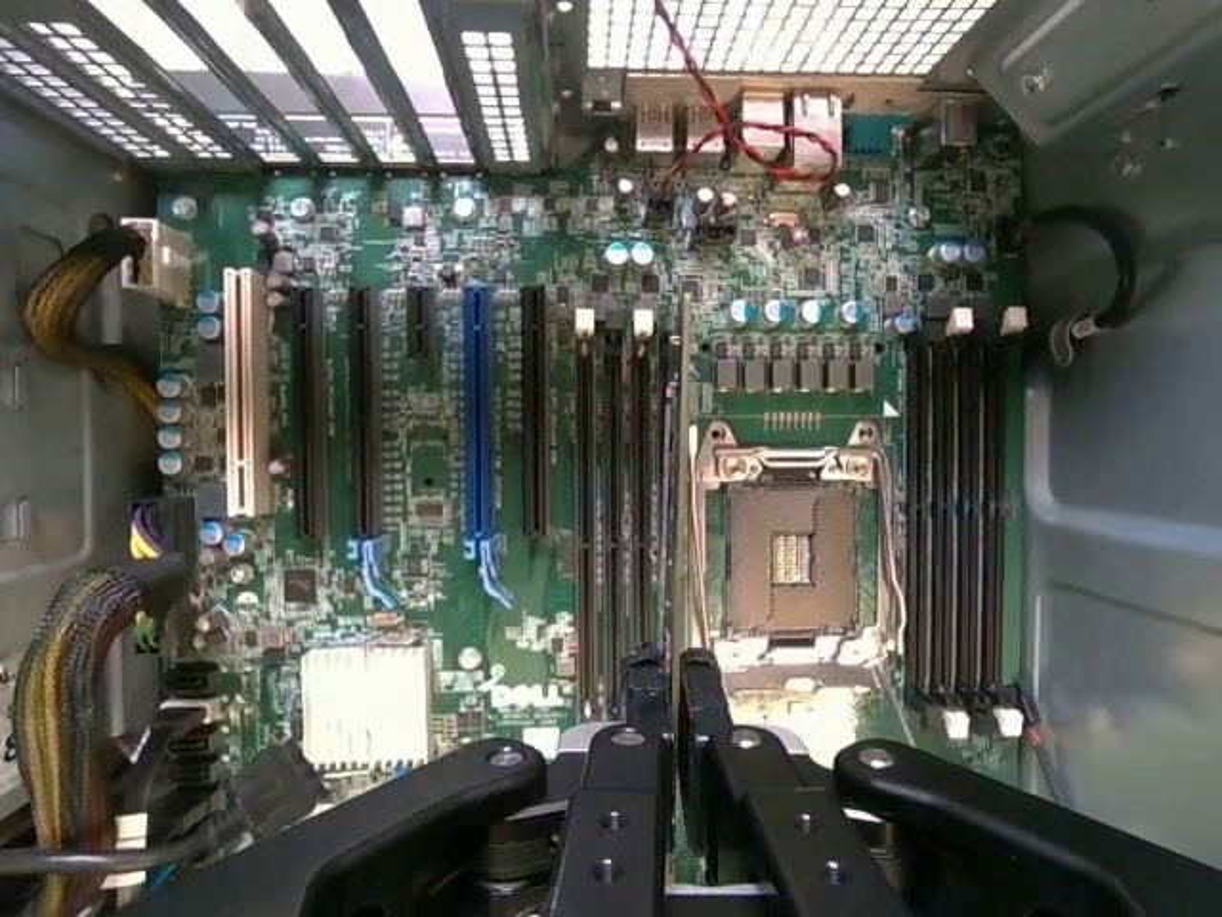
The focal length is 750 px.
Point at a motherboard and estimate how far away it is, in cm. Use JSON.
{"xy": [503, 430], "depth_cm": 27.8}
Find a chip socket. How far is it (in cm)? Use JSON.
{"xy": [791, 545], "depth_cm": 28.2}
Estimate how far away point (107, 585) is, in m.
0.20
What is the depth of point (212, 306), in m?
0.26
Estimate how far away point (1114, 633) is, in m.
0.24
